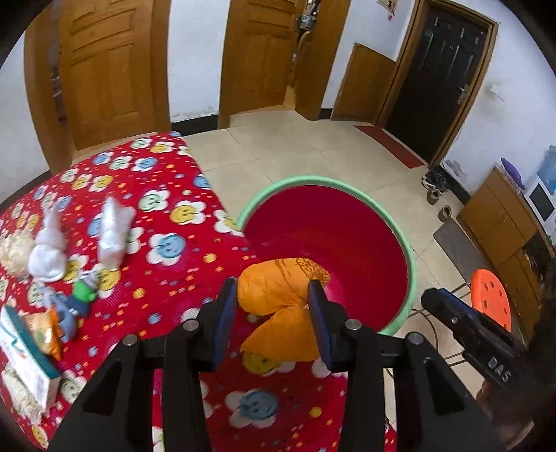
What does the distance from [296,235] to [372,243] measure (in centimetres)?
13.8

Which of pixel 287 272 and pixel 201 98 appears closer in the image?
pixel 287 272

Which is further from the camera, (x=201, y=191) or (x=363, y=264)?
(x=363, y=264)

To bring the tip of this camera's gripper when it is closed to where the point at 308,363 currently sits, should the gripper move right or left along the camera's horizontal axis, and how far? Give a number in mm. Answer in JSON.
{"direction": "right", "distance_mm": 26}

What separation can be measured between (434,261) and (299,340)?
1.27 m

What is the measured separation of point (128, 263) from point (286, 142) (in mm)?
1480

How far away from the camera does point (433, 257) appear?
3.301ft

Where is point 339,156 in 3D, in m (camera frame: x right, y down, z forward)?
(0.471, -0.542, 1.466)

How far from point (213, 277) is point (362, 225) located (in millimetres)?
252

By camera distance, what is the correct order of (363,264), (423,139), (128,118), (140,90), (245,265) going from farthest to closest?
(423,139) > (128,118) > (140,90) > (363,264) > (245,265)

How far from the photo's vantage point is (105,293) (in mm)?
142

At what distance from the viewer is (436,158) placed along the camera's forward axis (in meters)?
1.67

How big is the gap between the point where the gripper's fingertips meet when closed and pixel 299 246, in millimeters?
293

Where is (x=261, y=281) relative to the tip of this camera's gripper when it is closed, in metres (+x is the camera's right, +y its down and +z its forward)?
(-0.007, -0.006, -0.013)

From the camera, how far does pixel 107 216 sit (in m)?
0.16

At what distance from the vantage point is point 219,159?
1.22 meters

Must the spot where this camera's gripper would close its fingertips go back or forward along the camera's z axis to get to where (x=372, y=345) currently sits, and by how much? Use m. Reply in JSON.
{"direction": "back", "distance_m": 0.070}

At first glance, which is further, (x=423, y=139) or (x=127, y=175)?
(x=423, y=139)

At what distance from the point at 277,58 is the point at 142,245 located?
2.06 m

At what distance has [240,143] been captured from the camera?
136.0 cm

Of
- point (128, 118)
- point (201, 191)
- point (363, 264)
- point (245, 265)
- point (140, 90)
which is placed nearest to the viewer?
point (245, 265)

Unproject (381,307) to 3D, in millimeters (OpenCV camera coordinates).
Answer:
(149, 108, 260)

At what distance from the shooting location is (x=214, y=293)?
0.17 meters

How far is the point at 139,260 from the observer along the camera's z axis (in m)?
0.17

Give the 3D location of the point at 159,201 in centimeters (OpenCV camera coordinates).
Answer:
(-13.4, -3.4, 22.0)

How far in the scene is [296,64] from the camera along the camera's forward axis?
1.68 metres
